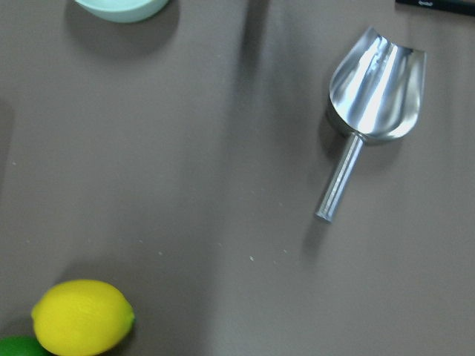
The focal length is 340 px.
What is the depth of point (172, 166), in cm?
38.0
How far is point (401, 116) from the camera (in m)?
0.36
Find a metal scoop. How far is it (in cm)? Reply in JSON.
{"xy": [376, 84], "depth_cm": 37.8}
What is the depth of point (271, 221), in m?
0.37
